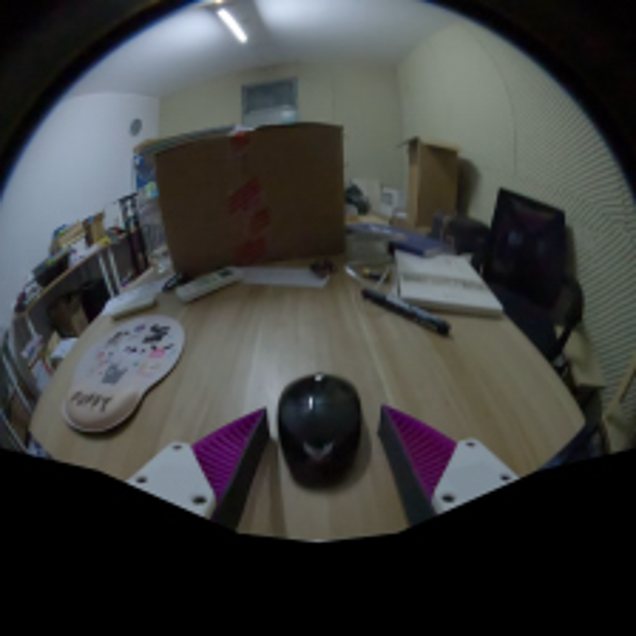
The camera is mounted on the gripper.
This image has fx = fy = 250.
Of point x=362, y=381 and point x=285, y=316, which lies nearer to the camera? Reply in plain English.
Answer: Point x=362, y=381.
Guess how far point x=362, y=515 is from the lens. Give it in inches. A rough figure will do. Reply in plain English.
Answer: It's about 5 in away.
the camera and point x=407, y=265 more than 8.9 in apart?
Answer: Yes.
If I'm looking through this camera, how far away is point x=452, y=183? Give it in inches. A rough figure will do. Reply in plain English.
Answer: About 65 in.
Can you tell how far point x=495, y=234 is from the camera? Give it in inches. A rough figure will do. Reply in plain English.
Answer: I'd say 39 in.
